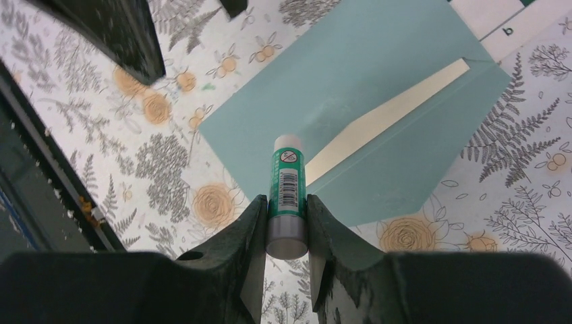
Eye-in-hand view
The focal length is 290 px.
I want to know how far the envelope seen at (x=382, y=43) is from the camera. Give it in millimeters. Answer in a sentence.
The range from the camera to the envelope seen at (x=382, y=43) is 229 millimeters.
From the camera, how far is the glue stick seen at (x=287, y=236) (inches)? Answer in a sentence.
In camera coordinates, the glue stick seen at (x=287, y=236) has a depth of 5 inches.
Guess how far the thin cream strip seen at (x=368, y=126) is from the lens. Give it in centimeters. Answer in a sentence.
The thin cream strip seen at (x=368, y=126) appears at a camera distance of 24 centimeters.
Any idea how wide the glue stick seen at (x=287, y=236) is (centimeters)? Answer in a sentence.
The real-world width of the glue stick seen at (x=287, y=236) is close to 2 centimeters.
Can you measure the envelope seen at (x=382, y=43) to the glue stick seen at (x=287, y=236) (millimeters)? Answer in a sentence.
Taking depth into account, the envelope seen at (x=382, y=43) and the glue stick seen at (x=287, y=236) are 180 millimeters apart.
